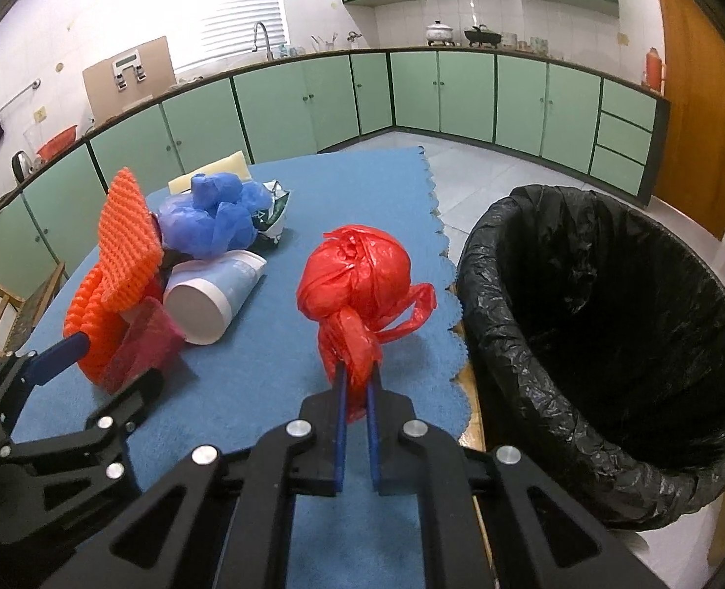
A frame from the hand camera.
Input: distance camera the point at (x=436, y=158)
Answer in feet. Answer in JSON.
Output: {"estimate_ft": 5.8}
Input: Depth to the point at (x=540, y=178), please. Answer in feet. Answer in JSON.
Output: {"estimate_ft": 4.9}
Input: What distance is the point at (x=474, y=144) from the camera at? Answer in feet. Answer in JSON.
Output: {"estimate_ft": 6.4}
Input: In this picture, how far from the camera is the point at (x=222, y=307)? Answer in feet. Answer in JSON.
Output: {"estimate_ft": 0.6}
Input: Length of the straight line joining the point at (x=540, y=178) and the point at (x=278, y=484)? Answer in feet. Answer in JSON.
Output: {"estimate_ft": 6.4}
